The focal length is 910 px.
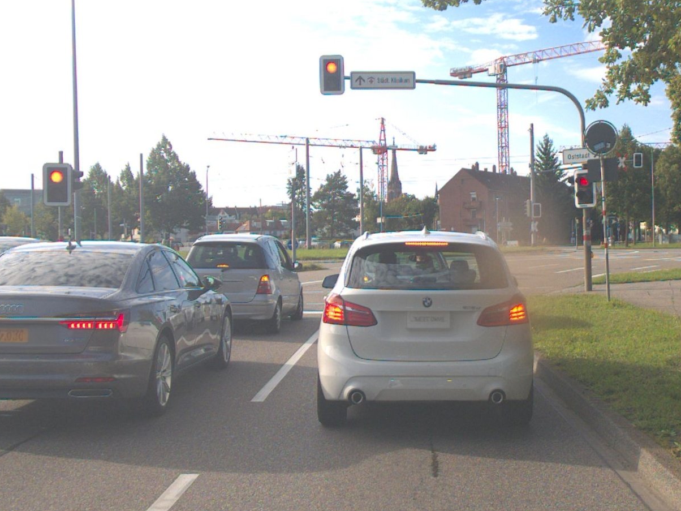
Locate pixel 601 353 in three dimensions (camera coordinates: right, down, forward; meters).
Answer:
(3.04, 1.09, 10.46)

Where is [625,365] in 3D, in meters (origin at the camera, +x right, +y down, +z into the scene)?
(2.99, 1.10, 9.39)

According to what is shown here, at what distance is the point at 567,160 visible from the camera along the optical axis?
24.7m

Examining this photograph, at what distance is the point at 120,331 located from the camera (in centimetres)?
722

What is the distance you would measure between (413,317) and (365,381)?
58 cm

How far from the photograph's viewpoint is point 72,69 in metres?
28.4

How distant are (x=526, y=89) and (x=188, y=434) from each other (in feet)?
62.6

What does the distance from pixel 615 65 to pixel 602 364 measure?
12.7ft

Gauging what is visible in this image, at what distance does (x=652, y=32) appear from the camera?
33.1 ft

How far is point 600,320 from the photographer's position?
14077mm

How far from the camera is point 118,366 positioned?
720 cm

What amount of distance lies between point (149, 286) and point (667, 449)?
4.05 m

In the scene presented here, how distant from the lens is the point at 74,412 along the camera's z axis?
23.3 ft

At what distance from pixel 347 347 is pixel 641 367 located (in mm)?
3671

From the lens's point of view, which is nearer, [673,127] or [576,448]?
[576,448]

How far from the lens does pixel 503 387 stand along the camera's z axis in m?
6.85

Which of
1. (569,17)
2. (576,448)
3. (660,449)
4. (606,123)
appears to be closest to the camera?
(660,449)

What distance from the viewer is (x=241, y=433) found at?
7345 millimetres

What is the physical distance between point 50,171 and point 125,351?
53.7 ft

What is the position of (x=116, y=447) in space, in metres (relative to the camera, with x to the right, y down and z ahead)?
(-1.65, 1.36, 6.99)

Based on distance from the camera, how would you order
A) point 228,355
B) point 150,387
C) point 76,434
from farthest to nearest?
point 228,355
point 150,387
point 76,434

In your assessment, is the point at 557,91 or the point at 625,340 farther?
the point at 557,91

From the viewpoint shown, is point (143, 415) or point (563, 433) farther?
point (143, 415)
